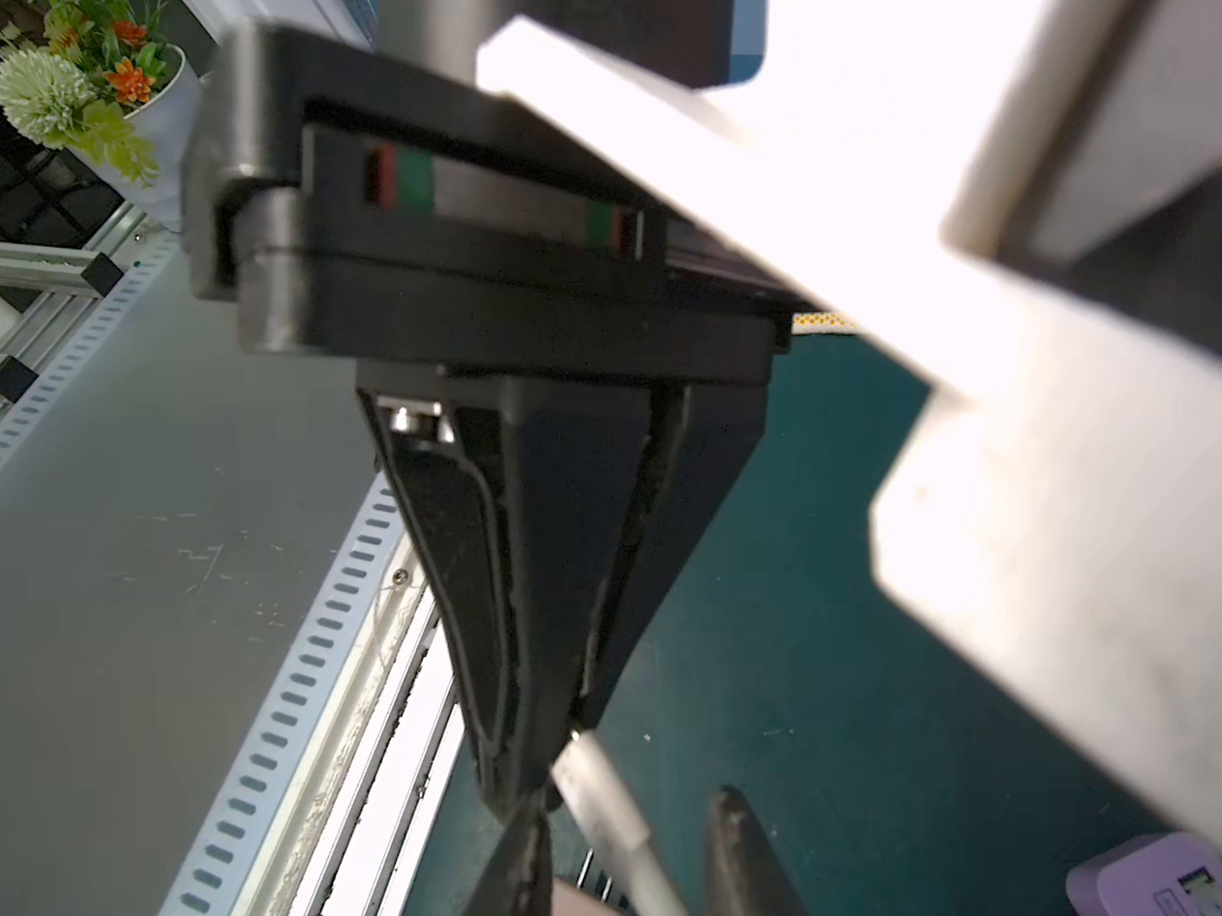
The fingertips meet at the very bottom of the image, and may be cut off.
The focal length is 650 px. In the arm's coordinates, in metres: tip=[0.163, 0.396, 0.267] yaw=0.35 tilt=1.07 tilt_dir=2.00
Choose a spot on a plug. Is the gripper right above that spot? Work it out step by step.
Plug: at (632, 857)
Spot straight below the gripper: (630, 846)
Gap right in the image: about 0.001 m
Gap up in the image: about -0.001 m
Image right, in the arm's axes = (cos(yaw), sin(yaw)) = (cos(0.35), sin(0.35)) = (0.939, 0.343)
Image up, in the arm's axes = (-sin(yaw), cos(yaw)) = (-0.343, 0.939)
Move = gap right * image right + gap up * image up = 0.001 * (0.939, 0.343) + (-0.001) * (-0.343, 0.939) = (0.001, -0.001) m
New position = tip + move = (0.163, 0.396) + (0.001, -0.001) = (0.164, 0.395) m
Distance to move = sqrt(0.001^2 + (-0.001)^2) = 0.001 m
Lined up (within 0.02 m)? 0.001 < 0.02, so yes
